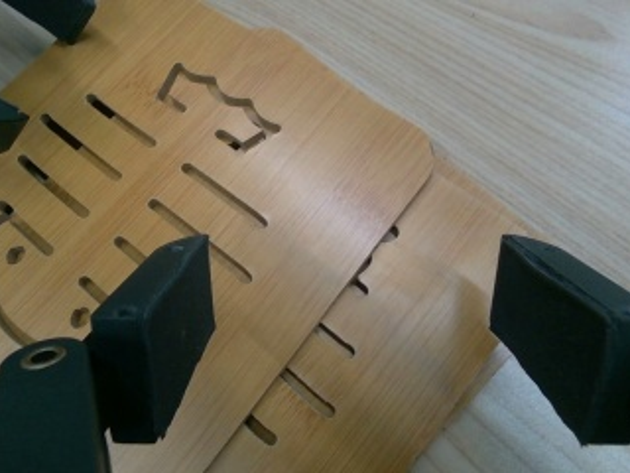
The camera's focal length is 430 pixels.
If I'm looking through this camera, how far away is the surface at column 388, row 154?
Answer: roughly 132 millimeters
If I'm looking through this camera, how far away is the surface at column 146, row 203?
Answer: roughly 135 millimeters
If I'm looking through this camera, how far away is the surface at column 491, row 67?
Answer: roughly 148 millimeters
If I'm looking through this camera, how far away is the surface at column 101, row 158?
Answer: roughly 144 millimeters
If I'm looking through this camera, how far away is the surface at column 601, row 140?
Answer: roughly 135 millimeters
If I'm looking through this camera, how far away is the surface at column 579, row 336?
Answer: roughly 68 millimeters
